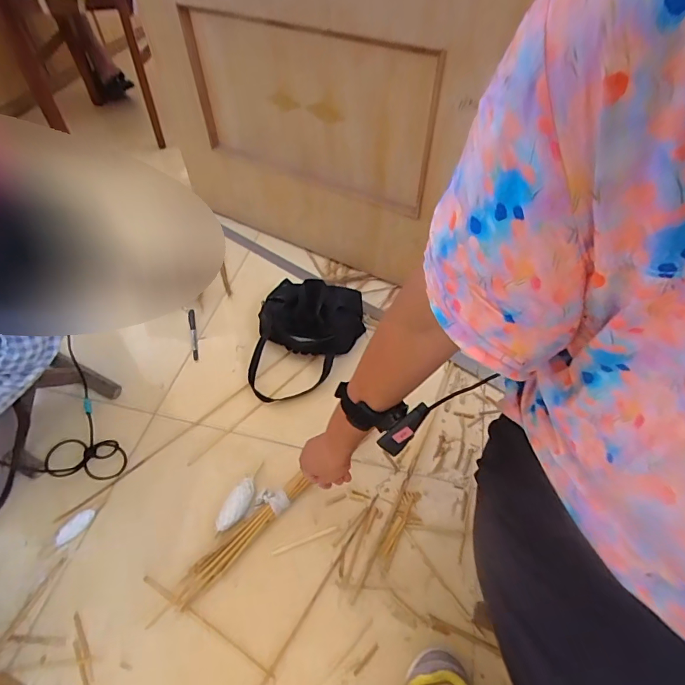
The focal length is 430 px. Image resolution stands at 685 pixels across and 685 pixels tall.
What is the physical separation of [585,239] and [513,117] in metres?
0.063

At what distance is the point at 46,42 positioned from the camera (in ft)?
4.277

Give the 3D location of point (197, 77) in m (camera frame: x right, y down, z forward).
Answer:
(-0.296, -0.539, 0.880)

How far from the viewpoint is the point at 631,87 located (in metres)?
0.157

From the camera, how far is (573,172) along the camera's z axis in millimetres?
183

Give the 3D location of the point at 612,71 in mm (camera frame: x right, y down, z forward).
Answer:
(96, -97, 157)

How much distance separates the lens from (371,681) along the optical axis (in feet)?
1.815

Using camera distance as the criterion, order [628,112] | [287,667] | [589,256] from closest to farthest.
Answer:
[628,112]
[589,256]
[287,667]

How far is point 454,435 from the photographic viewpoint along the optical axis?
76.7 cm

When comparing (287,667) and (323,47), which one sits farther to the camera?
(323,47)

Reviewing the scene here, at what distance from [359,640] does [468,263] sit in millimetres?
555

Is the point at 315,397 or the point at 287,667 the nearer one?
the point at 287,667

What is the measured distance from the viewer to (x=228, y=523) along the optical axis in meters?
0.647

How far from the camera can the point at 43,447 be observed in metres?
0.736

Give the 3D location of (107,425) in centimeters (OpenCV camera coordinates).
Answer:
(-41.7, 14.7, 75.9)

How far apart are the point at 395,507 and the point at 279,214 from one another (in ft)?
2.306

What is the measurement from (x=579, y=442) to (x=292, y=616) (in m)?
0.487

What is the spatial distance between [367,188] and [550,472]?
673 millimetres

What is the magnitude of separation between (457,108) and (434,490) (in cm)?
59.8

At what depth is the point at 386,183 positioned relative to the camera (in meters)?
0.846

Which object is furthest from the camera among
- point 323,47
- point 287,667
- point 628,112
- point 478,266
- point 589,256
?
point 323,47

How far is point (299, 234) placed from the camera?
40.84 inches

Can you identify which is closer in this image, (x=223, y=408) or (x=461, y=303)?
(x=461, y=303)
